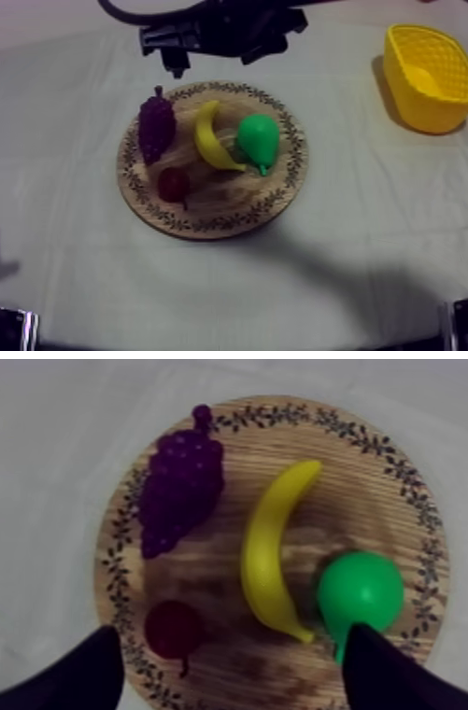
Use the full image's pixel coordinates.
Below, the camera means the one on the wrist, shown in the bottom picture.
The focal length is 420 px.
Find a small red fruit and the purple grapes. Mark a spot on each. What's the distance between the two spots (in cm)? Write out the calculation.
Small red fruit: pixel (175, 628), depth ≈ 31.8 cm
Purple grapes: pixel (181, 482), depth ≈ 31.0 cm
Difference in the image plane ≈ 11.2 cm
Depth difference = 31.8 − 31.0 = 0.8 cm
Straight-line distance = √(difference in the image plane² + depth difference²) = √(11.2² + 0.8²) = 11.2 cm
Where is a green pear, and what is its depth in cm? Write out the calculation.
Pixel: (361, 590)
Edges: (323, 621), (398, 568)
Size in the image = √((398 − 323)² + (621 − 568)²) = 92 px
Real size ≈ 6.8 cm
Depth = focal length × real size ÷ size in the image = 420 × 6.8 ÷ 92 = 31.0 cm
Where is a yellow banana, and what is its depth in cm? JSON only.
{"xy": [272, 558], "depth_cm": 32.0}
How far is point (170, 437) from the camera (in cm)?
31.1
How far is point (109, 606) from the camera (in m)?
0.35
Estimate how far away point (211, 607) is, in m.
0.35
